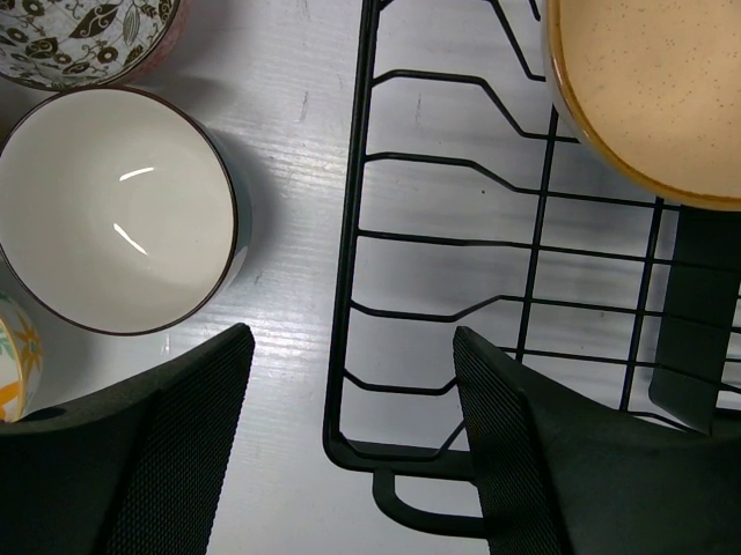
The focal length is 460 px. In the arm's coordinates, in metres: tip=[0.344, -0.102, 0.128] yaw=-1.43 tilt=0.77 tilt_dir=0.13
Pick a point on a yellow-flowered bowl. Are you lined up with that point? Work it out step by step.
Yellow-flowered bowl: at (21, 353)
Spot straight below the gripper: (350, 334)
Error right in the image: about -0.174 m
Error up in the image: about -0.030 m
Image right, in the arm's axes = (cos(yaw), sin(yaw)) = (cos(-1.43), sin(-1.43)) = (0.140, -0.990)
Image up, in the arm's axes = (-sin(yaw), cos(yaw)) = (0.990, 0.140)
Move = error right * image right + error up * image up = -0.174 * (0.140, -0.990) + (-0.030) * (0.990, 0.140) = (-0.054, 0.168) m
New position = tip + move = (0.344, -0.102) + (-0.054, 0.168) = (0.290, 0.066) m
Length of the move = sqrt((-0.054)^2 + 0.168^2) = 0.176 m
Lined up (within 0.02 m)? 0.176 >= 0.02, so no
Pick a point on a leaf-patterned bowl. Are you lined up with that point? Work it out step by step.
Leaf-patterned bowl: at (60, 45)
Spot straight below the gripper: (350, 334)
Error right in the image: about -0.158 m
Error up in the image: about 0.131 m
Image right, in the arm's axes = (cos(yaw), sin(yaw)) = (cos(-1.43), sin(-1.43)) = (0.140, -0.990)
Image up, in the arm's axes = (-sin(yaw), cos(yaw)) = (0.990, 0.140)
Move = error right * image right + error up * image up = -0.158 * (0.140, -0.990) + 0.131 * (0.990, 0.140) = (0.108, 0.175) m
New position = tip + move = (0.344, -0.102) + (0.108, 0.175) = (0.452, 0.073) m
Length of the move = sqrt(0.108^2 + 0.175^2) = 0.206 m
Lined up (within 0.02 m)? 0.206 >= 0.02, so no
